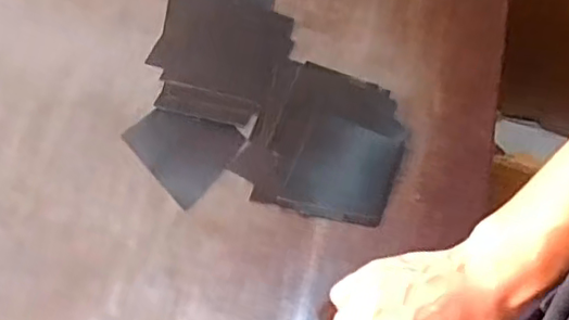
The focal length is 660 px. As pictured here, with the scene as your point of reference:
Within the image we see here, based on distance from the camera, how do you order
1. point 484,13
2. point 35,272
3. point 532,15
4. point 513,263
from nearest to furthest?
point 513,263 → point 35,272 → point 484,13 → point 532,15

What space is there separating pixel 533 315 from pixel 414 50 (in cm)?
32.5

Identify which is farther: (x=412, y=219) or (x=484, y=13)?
(x=484, y=13)

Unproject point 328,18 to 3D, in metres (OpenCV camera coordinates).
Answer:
(0.045, -0.145, 0.684)

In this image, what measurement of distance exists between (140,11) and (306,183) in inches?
9.80

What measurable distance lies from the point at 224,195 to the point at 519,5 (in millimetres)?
809

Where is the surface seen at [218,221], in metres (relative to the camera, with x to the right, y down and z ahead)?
(-0.059, 0.056, 0.595)

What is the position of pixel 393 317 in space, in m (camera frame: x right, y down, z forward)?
(0.077, 0.111, 0.470)

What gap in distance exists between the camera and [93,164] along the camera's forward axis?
61.2cm

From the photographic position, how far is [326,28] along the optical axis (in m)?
0.682

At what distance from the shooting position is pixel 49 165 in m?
0.607

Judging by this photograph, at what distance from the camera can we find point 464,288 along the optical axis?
0.454m

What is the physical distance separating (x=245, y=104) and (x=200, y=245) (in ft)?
0.482

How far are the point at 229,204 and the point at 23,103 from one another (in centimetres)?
22.8

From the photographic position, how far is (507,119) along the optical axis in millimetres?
1484

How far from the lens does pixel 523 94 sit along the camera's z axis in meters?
1.424

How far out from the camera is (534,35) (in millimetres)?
1257

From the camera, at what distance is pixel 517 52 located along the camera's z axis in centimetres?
131.9

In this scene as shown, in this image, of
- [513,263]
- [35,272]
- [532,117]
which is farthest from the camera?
[532,117]

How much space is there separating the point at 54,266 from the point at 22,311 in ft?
0.148

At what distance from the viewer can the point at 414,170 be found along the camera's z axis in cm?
62.5

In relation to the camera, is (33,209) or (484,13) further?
(484,13)

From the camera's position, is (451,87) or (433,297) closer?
(433,297)
